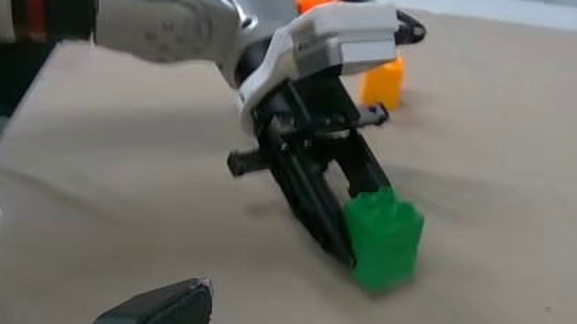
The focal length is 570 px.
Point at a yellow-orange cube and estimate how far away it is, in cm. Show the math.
Position in the image: (381, 86)
Opposite edges: (363, 79), (401, 84)
Apparent size = √((401 - 363)² + (84 - 79)²) = 38 px
Real size ≈ 3.2 cm
Distance from the camera = focal length · real size / apparent size = 570 · 3.2 / 38 = 48.0 cm
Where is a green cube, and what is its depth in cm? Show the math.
Position in the image: (384, 222)
Opposite edges: (380, 191), (393, 285)
Apparent size = √((393 - 380)² + (285 - 191)²) = 95 px
Real size ≈ 5.2 cm
Distance from the camera = focal length · real size / apparent size = 570 · 5.2 / 95 = 31.2 cm
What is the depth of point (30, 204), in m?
0.318
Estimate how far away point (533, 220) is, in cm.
39.0
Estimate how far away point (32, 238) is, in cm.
30.0
